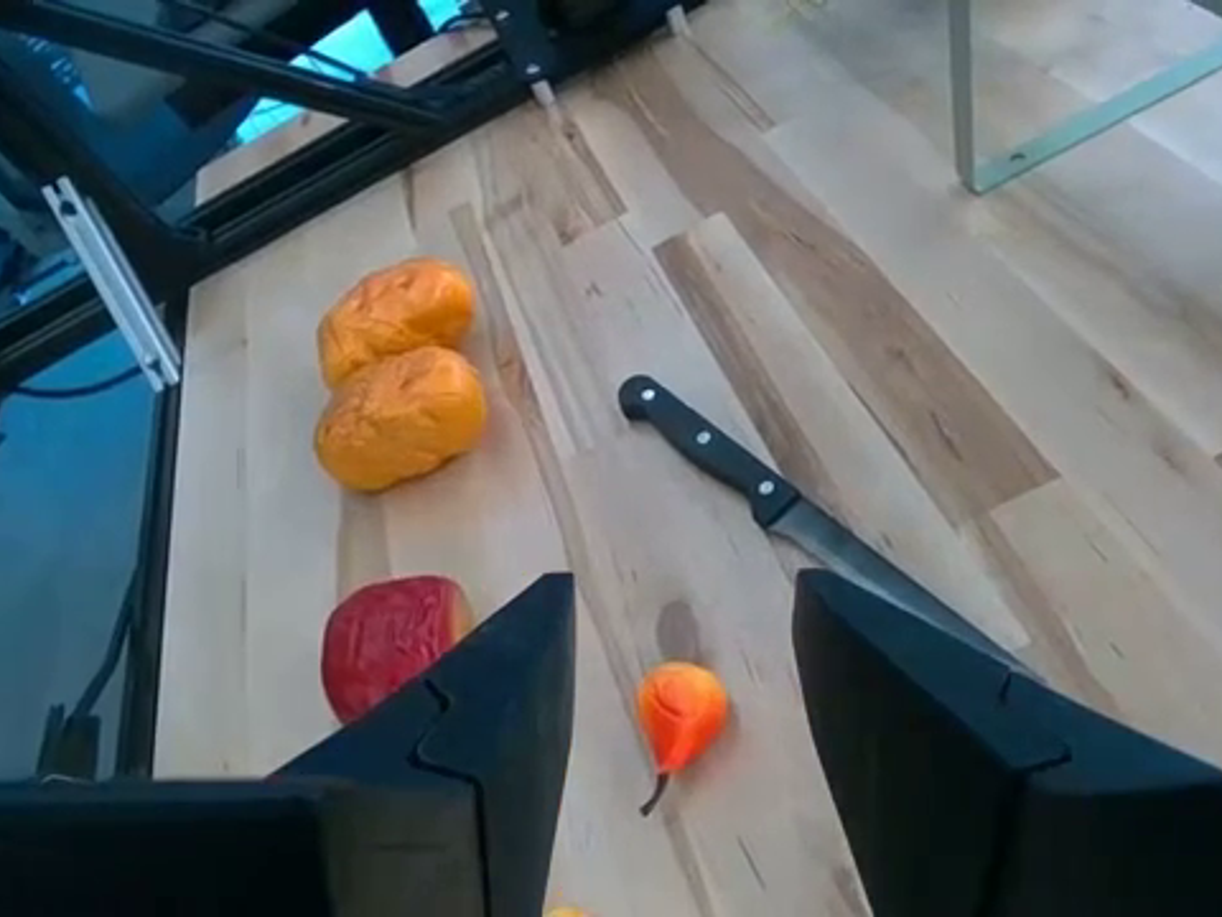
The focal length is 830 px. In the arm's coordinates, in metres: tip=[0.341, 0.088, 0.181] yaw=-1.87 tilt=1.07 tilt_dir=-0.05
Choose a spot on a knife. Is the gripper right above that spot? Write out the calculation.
Knife: pixel (787, 513)
Where the gripper would land: (914, 880)
Gap right in the picture ≈ -0.020 m
Gap up in the picture ≈ 0.132 m
Picture right, in the arm's axes = (cos(yaw), sin(yaw)) = (cos(-1.87), sin(-1.87)) = (-0.295, -0.956)
Picture up, in the arm's axes = (-sin(yaw), cos(yaw)) = (0.956, -0.295)
Move = gap right · picture right + gap up · picture up = -0.020 · (-0.295, -0.956) + 0.132 · (0.956, -0.295) = (0.132, -0.020) m
New position = tip + move = (0.341, 0.088) + (0.132, -0.020) = (0.473, 0.068) m
Length of the move = √(0.132² + (-0.020)²) = 0.134 m
Lined up (within 0.02 m)? 0.134 ≥ 0.02, so no
